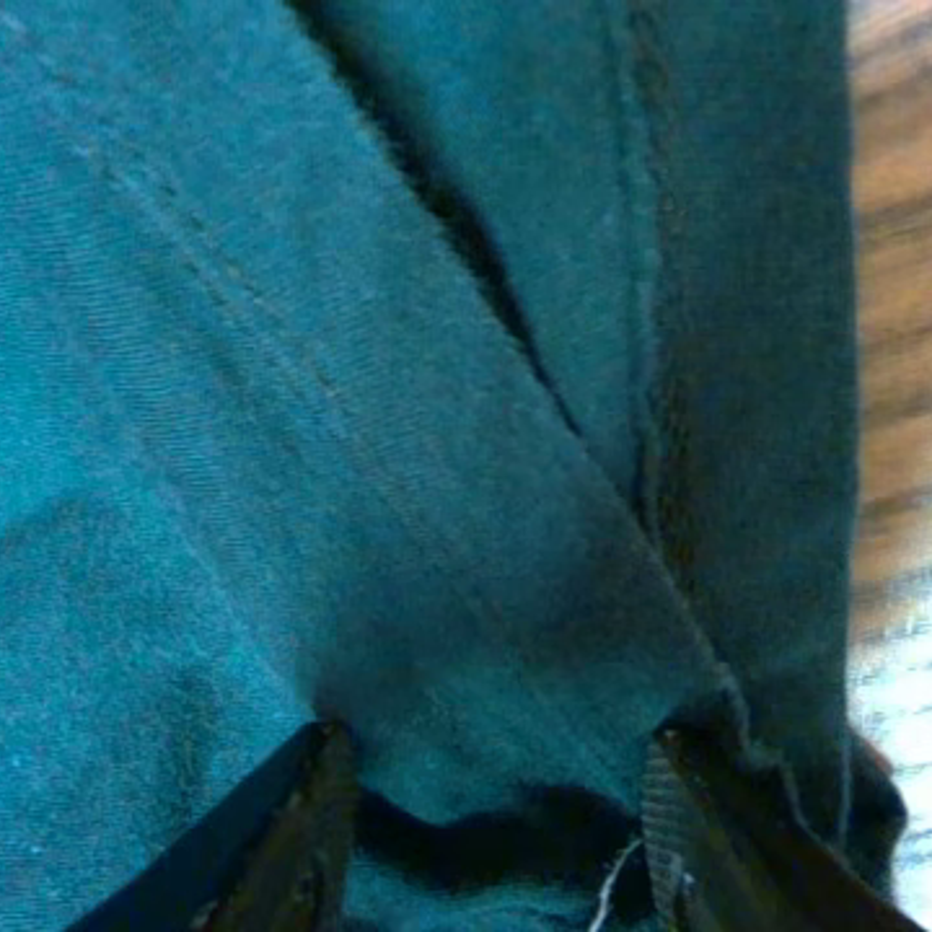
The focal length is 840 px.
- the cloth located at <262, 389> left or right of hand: left
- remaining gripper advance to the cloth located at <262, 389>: 1.1 centimeters
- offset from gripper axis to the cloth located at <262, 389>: left 2.4 centimeters / up 4.2 centimeters
